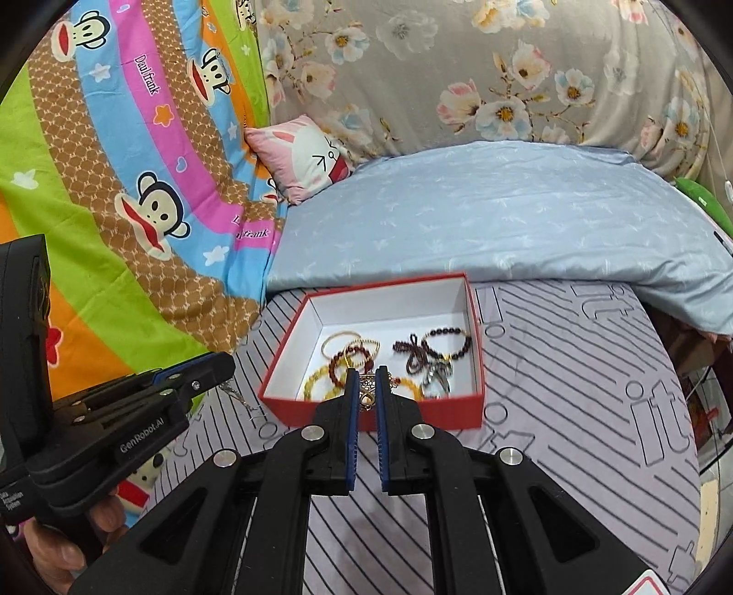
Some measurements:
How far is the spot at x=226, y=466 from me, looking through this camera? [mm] Somewhere near 60mm.
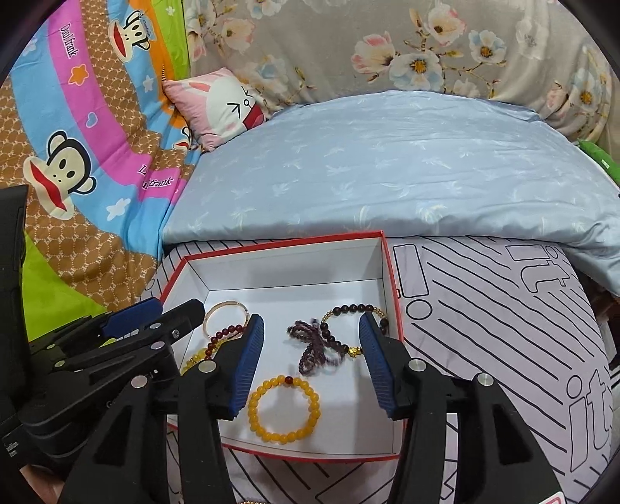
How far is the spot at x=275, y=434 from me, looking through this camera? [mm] Somewhere near 156mm.
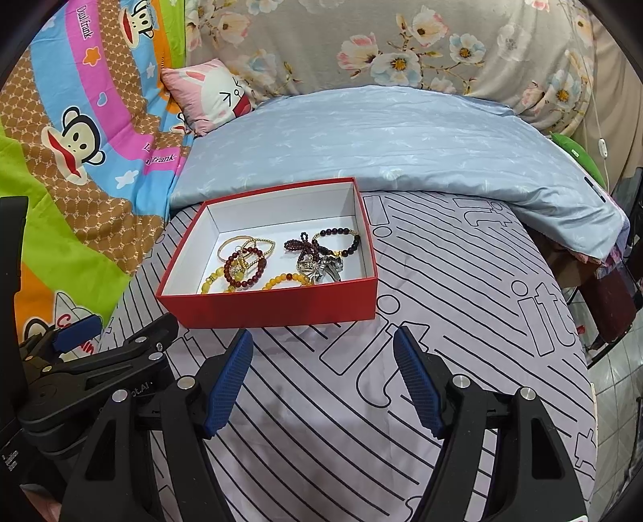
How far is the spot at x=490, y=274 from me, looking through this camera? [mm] Somewhere near 259mm.
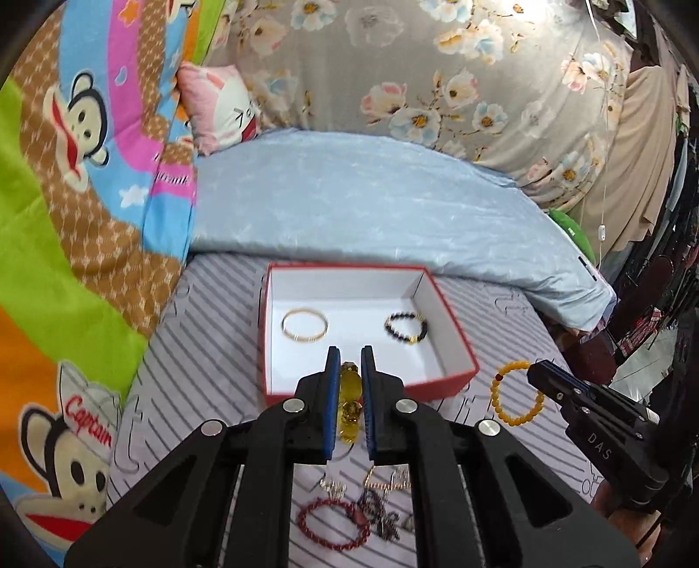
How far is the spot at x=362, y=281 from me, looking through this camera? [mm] Somewhere near 384mm.
